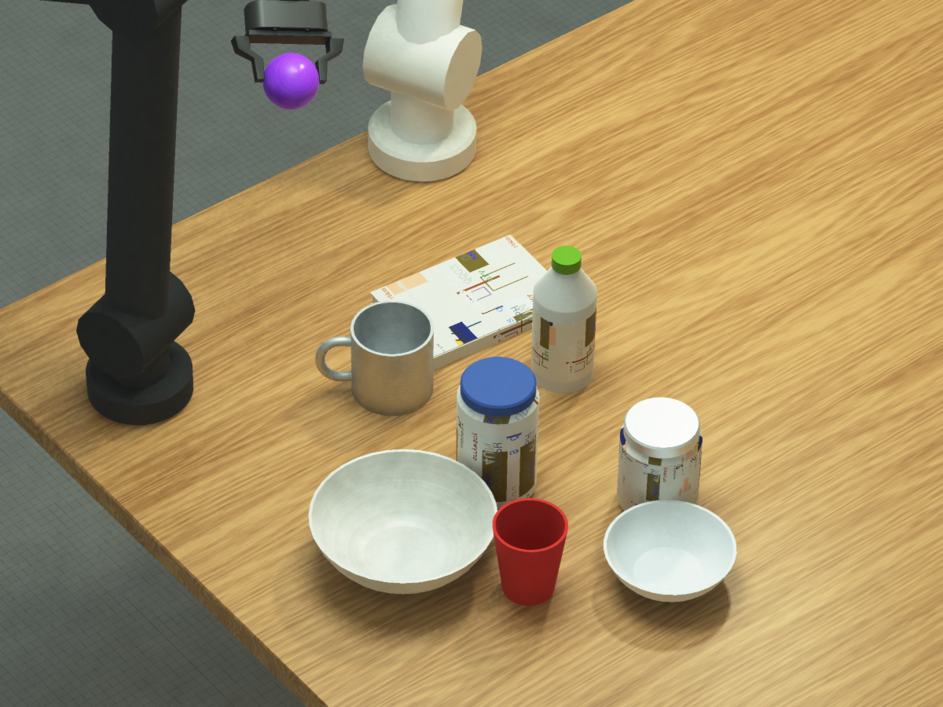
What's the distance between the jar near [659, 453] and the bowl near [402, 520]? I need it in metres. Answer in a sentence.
I get 0.27 m.
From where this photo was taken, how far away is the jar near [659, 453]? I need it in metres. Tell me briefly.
Estimated at 3.61 m.
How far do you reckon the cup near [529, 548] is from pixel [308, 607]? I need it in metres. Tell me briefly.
About 0.22 m.
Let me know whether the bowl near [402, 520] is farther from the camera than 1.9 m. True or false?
true
